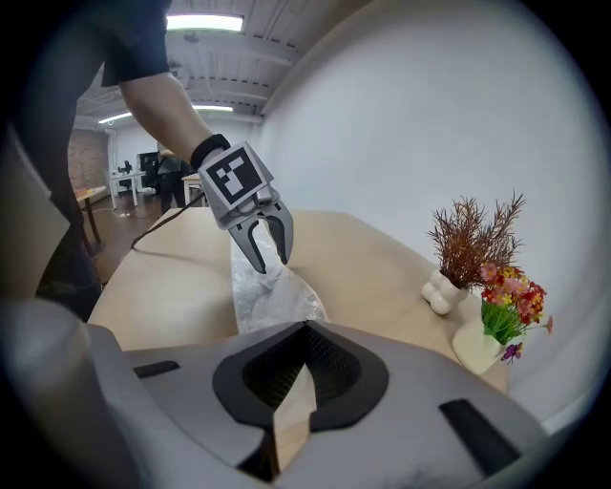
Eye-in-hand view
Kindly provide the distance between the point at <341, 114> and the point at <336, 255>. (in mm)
roughly 1250 millimetres
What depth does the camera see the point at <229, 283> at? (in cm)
roughly 24 centimetres
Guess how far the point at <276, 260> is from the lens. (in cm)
roughly 34 centimetres
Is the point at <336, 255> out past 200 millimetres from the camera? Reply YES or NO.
YES
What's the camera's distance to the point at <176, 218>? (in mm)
roughly 418 millimetres
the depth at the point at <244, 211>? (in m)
roughly 0.20 metres
